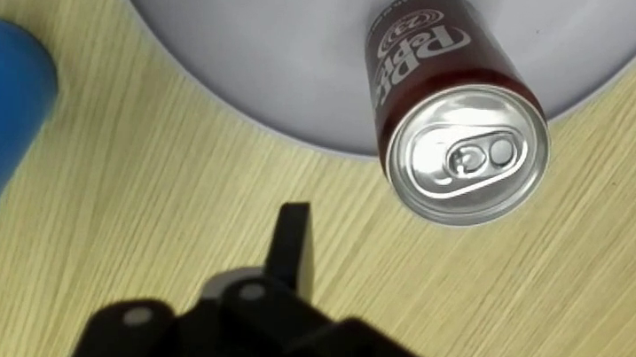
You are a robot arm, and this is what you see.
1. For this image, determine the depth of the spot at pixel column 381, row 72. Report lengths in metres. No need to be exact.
About 0.24 m.
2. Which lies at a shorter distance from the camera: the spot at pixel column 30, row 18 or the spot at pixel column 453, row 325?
The spot at pixel column 30, row 18.
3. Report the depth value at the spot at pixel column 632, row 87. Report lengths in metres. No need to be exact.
About 0.31 m.
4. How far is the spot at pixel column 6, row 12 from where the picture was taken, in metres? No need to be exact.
About 0.29 m.
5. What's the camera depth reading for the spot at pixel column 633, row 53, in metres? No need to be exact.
About 0.29 m.
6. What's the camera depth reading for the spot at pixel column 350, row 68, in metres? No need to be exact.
About 0.30 m.
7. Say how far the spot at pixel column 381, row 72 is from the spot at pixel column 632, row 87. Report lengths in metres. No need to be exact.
About 0.15 m.
